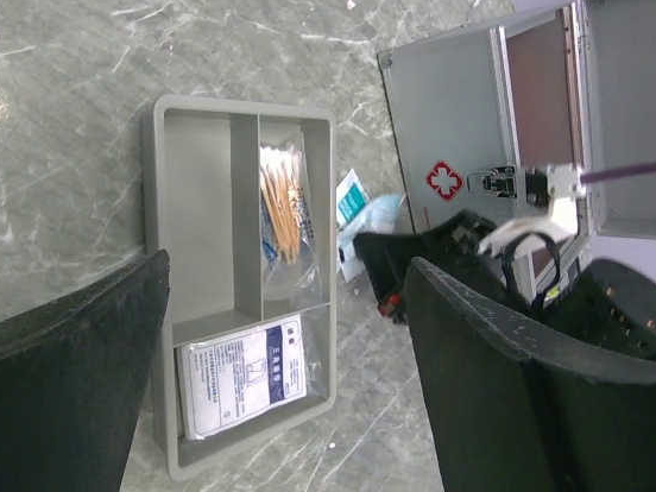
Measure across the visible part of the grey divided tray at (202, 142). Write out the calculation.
Physical size ≈ 23.3 cm
Edges: (237, 101), (244, 449)
Size in the image = √((244 - 237)² + (449 - 101)²) = 348 px
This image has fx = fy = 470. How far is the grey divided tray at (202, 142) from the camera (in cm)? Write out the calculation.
Depth = focal length × physical size / size in the image = 470 × 23.3 / 348 = 31.5 cm
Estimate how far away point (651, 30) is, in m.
0.434
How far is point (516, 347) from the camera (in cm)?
7.8
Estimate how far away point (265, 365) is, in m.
0.334
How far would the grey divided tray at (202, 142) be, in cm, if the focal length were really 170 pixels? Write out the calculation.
Depth = focal length × physical size / size in the image = 170 × 23.3 / 348 = 11.4 cm
